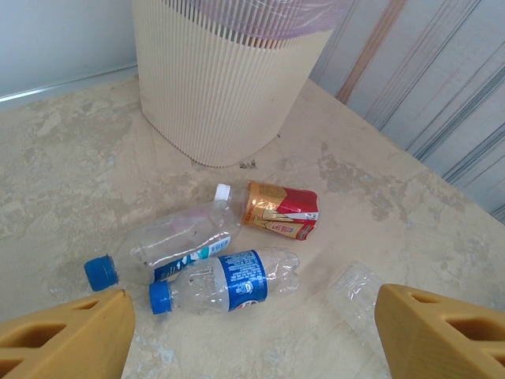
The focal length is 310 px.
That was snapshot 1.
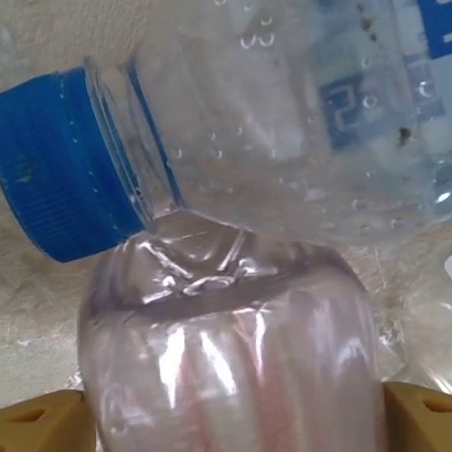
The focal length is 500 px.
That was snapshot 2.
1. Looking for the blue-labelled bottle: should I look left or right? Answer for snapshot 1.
Left
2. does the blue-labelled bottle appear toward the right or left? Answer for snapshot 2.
Right
